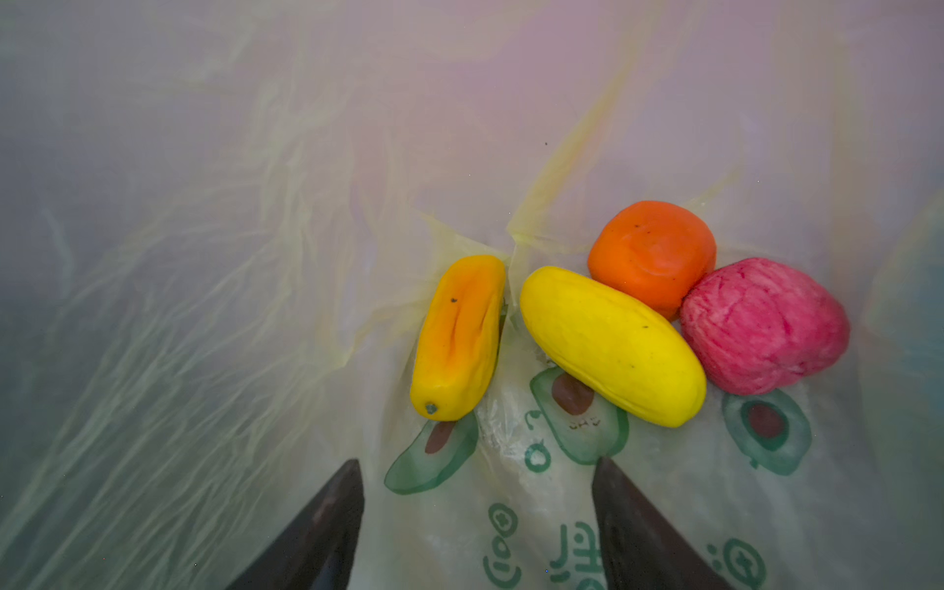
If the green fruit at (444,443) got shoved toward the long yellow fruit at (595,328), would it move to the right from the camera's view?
Yes.

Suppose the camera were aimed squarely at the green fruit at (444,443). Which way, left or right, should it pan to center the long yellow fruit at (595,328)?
Right.

